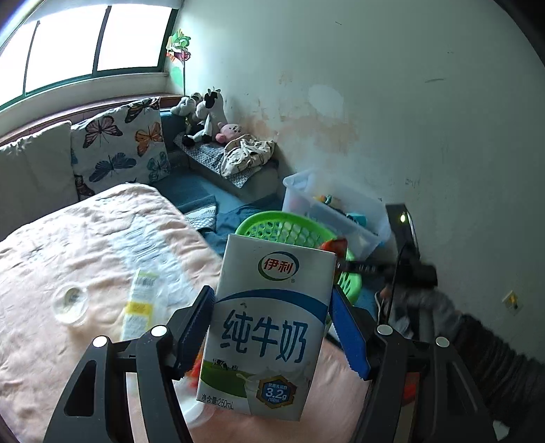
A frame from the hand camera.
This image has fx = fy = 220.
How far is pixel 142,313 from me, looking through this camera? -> ~191 mm
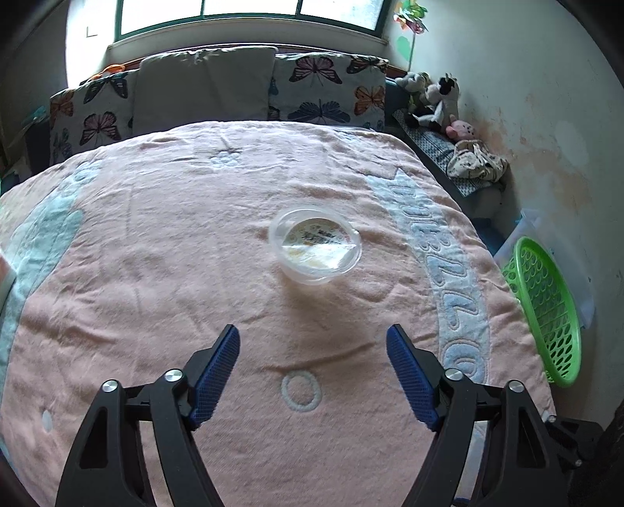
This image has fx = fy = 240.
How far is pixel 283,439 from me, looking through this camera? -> ~118 mm
